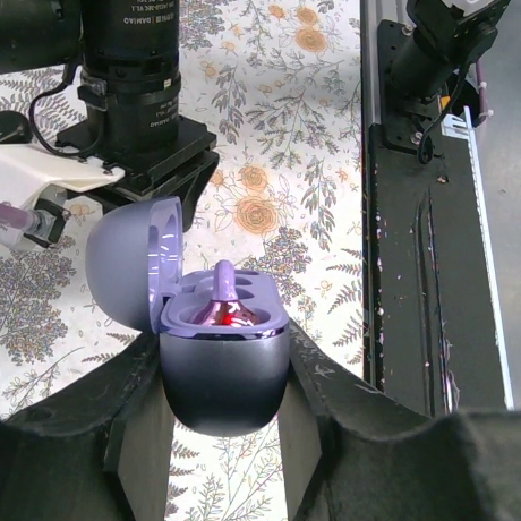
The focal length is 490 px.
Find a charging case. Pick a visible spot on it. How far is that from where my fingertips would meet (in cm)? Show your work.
Where the fingertips would meet: at (226, 327), depth: about 14.9 cm
Charging case: at (225, 363), depth: about 9.2 cm
Forward = object depth - fingertip depth = 9.2 - 14.9 = -5.7 cm
Right of the fingertips: about 0.1 cm
Down from the fingertips: about 0.0 cm
Straight-line distance = sqrt(forward^2 + right^2 + down^2) = sqrt((-5.7)^2 + 0.1^2 + 0.0^2) = 5.7 cm
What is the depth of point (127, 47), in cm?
25.6
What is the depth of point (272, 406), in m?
0.100
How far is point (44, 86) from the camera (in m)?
0.472
